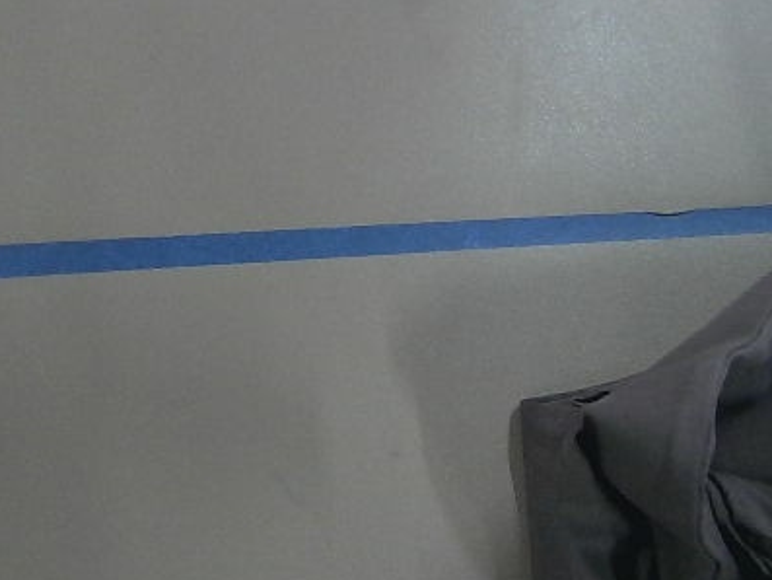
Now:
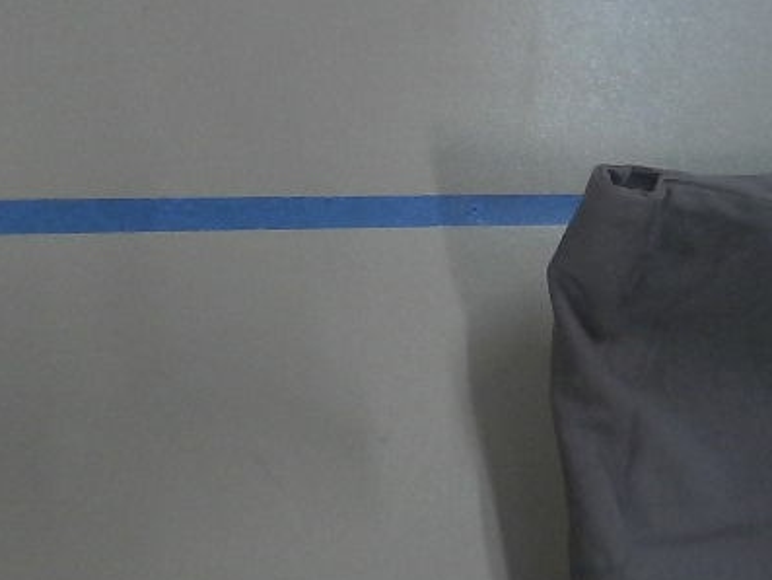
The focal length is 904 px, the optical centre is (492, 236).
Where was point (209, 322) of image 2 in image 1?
[224, 350]
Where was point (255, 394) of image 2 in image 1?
[271, 416]
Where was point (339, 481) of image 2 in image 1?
[352, 496]
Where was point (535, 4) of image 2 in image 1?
[519, 37]
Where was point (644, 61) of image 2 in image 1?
[624, 87]
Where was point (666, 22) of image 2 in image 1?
[643, 49]
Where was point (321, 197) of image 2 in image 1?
[325, 228]
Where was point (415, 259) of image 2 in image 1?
[415, 283]
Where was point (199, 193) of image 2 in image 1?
[210, 229]
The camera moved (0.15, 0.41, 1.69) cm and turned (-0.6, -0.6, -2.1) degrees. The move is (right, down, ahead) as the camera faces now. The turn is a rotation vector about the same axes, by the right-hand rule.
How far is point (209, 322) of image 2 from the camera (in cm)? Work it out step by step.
Same point in image 1: (224, 350)
Lens distortion: small
Without the rotation = (224, 350) rotated by (0.6, 0.6, 2.1) degrees = (231, 330)
Disparity in x = 231 - 209 = 22 px
Pixels from centre = 231 - 492 = -261 px
Depth = (focal length * move right - pixels from centre * move ahead) / disparity = (904 * 0.15 - (-261) * 1.69) / 22 = (135.6 - (-441.09)) / 22 = 576.69 / 22 = 26.2 cm
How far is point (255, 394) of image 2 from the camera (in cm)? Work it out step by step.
Same point in image 1: (271, 416)
Lens distortion: small
Without the rotation = (271, 416) rotated by (0.6, 0.6, 2.1) degrees = (275, 398)
Disparity in x = 275 - 255 = 20 px
Pixels from centre = 275 - 492 = -217 px
Depth = (focal length * move right - pixels from centre * move ahead) / disparity = (904 * 0.15 - (-217) * 1.69) / 20 = (135.6 - (-366.73)) / 20 = 502.33 / 20 = 25.1 cm
